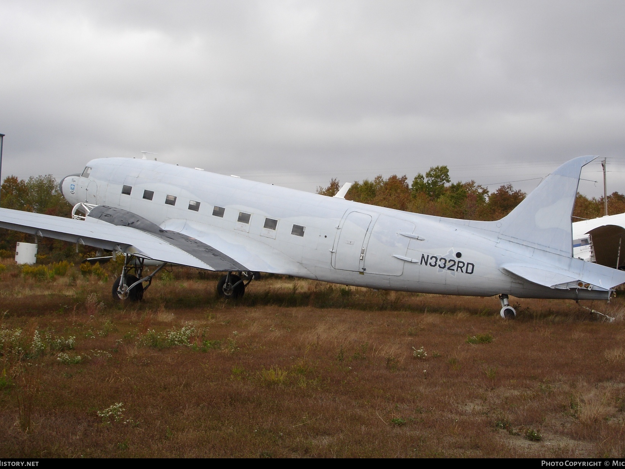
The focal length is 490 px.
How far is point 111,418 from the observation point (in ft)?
19.2

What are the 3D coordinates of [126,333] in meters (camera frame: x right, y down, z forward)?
(-4.07, 2.17, 10.83)

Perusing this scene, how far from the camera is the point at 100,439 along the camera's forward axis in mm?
5199

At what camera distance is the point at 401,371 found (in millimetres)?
8673

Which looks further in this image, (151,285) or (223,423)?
(151,285)

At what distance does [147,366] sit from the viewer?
27.2 ft

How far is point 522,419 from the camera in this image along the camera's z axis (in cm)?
618

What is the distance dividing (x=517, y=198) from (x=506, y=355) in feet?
185

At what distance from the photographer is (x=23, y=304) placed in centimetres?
1518

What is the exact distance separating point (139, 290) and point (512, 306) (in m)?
12.8

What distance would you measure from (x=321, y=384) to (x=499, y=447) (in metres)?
3.04

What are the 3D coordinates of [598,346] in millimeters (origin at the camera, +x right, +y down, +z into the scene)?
(6371, 2493, 10715)

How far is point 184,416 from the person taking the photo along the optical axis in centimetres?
600

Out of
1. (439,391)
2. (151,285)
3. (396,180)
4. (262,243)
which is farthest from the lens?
(396,180)

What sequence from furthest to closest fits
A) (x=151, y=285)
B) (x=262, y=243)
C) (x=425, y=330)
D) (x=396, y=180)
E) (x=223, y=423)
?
(x=396, y=180)
(x=151, y=285)
(x=262, y=243)
(x=425, y=330)
(x=223, y=423)

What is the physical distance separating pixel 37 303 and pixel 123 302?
8.44ft

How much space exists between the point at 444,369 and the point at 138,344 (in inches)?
234

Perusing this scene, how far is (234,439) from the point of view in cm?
536

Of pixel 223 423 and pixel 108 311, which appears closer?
pixel 223 423

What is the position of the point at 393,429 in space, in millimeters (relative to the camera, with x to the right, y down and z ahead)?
(961, 2316, 5774)

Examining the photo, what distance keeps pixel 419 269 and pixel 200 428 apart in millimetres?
10012

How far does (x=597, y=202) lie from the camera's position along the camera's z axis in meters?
70.1
